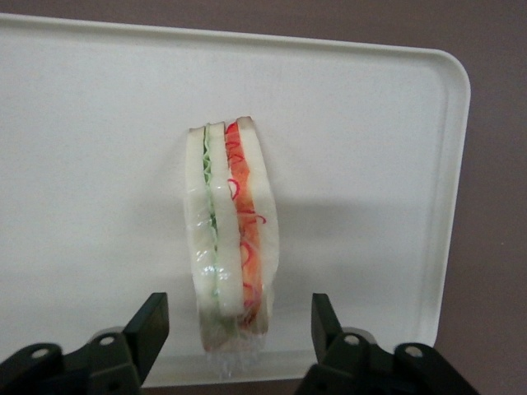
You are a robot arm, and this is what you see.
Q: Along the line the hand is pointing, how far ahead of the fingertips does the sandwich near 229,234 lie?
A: 0.9 centimetres.
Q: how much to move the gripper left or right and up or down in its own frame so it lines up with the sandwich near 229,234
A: Left 0.7 centimetres / up 3.4 centimetres.
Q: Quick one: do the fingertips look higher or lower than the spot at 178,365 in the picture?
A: Higher.
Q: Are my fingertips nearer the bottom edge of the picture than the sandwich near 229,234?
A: Yes.
